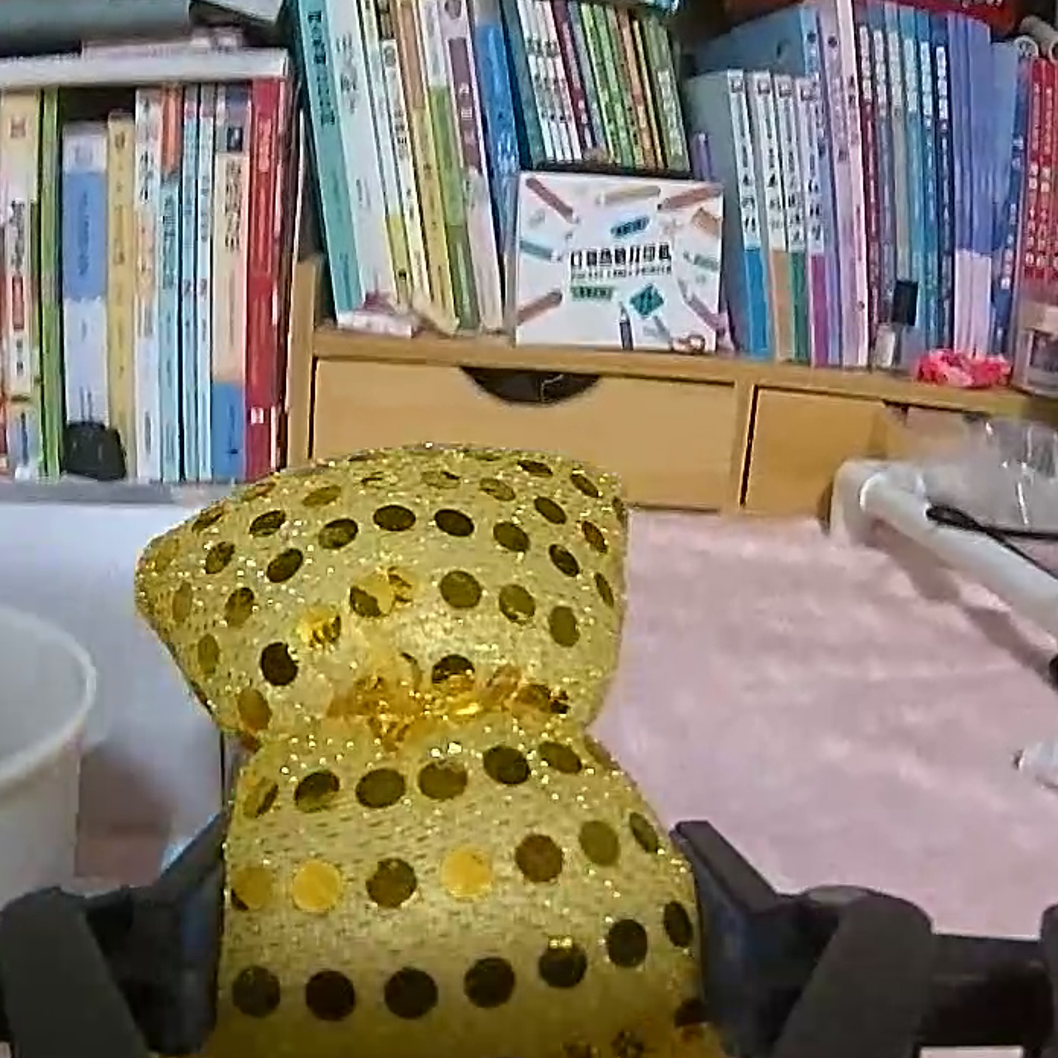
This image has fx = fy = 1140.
Please, the length of the yellow sequin cushion at 419,574?
[1] 111 millimetres [2] 64 millimetres
[2]
What's the as-the-crow-flies distance from the gold sequinned fabric bow at 462,903 to the yellow sequin cushion at 419,574?
[1] 172 millimetres [2] 43 millimetres [3] 86 millimetres
[2]
Camera-to-gold sequinned fabric bow at 462,903 range?
[1] 44 millimetres [2] 108 millimetres [3] 69 millimetres
[2]
How far away does the yellow sequin cushion at 419,574 sit from the point where this was shot?
[1] 74 millimetres [2] 136 millimetres
[2]
